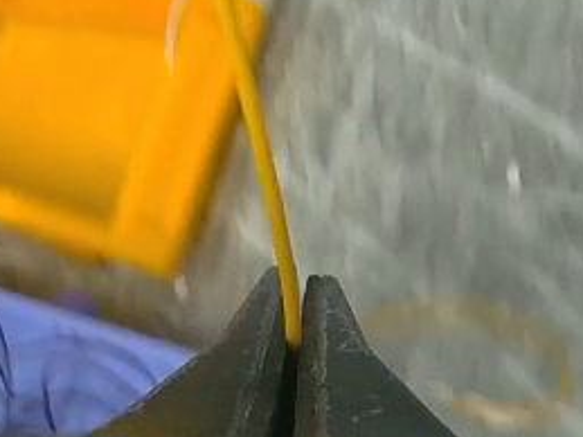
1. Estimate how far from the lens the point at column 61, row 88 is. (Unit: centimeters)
about 43.2 cm
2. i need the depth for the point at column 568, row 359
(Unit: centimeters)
about 30.0 cm
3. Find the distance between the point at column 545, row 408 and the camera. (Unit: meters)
about 0.298 m
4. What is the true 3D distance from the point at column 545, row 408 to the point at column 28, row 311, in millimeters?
about 178 mm
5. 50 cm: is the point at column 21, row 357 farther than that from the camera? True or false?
false
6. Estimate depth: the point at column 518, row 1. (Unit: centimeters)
about 35.3 cm
